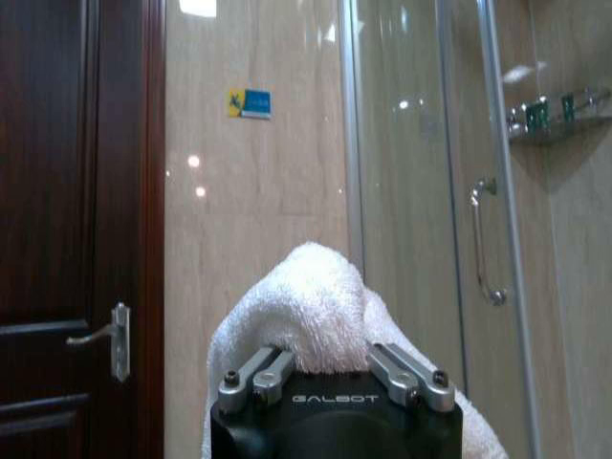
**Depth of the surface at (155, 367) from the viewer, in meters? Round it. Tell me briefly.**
Somewhere near 0.72 meters.

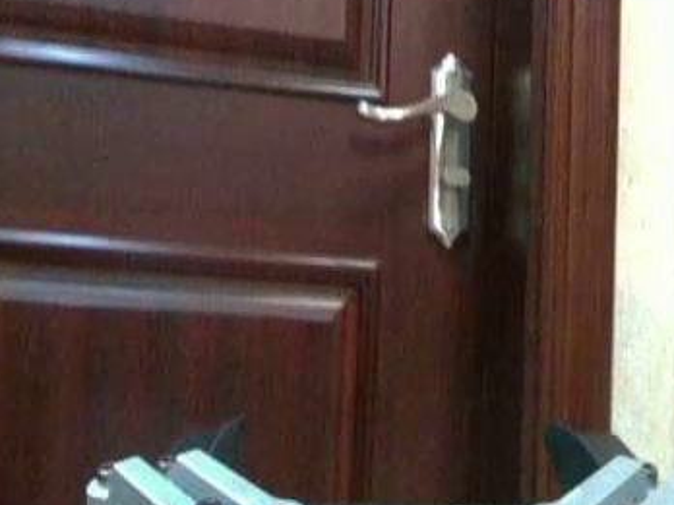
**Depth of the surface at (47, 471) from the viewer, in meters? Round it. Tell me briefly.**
Somewhere near 0.61 meters.

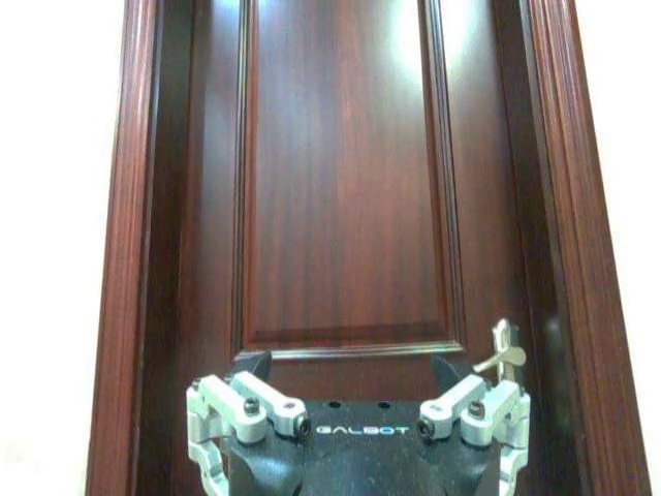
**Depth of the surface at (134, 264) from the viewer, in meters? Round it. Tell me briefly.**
Somewhere near 0.62 meters.

